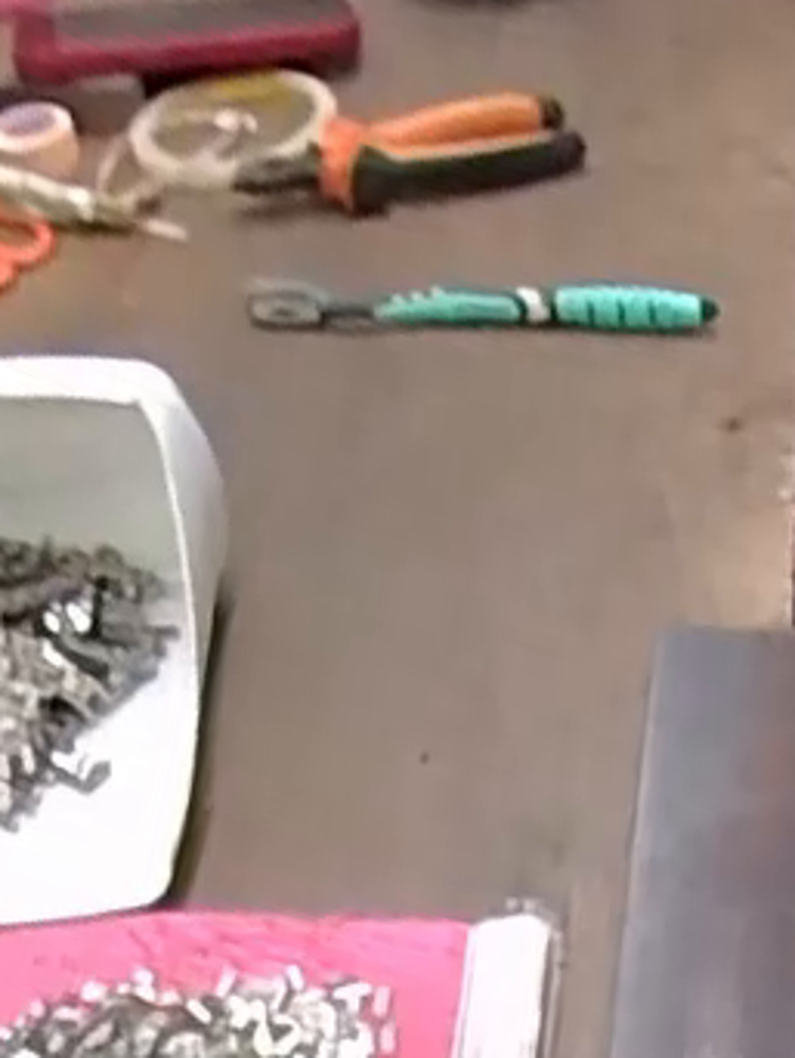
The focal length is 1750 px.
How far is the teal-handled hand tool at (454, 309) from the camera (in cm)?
69.5
